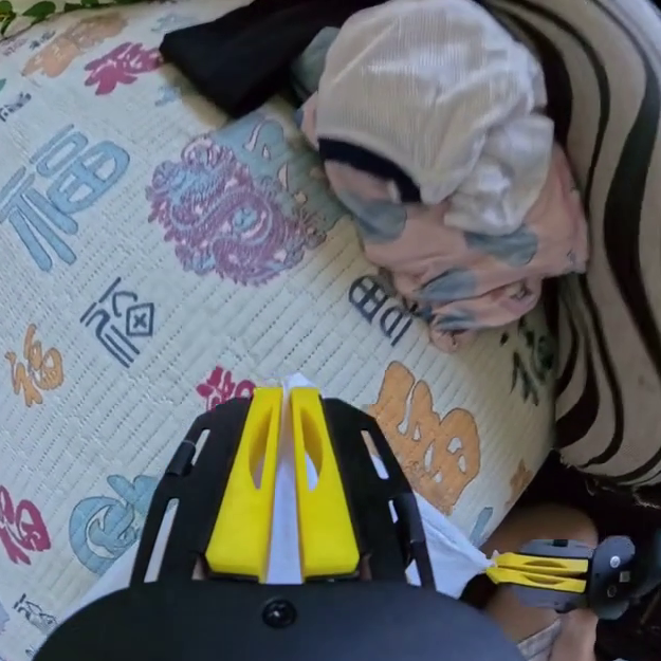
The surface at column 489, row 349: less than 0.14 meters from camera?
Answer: no
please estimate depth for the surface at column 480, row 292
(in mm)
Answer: ~222 millimeters
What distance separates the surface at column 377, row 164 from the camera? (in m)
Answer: ~0.186 meters
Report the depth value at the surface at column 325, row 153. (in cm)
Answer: ~20.5 centimeters
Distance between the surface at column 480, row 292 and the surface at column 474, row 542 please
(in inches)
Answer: ~10.1 inches
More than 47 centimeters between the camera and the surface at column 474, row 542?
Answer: no
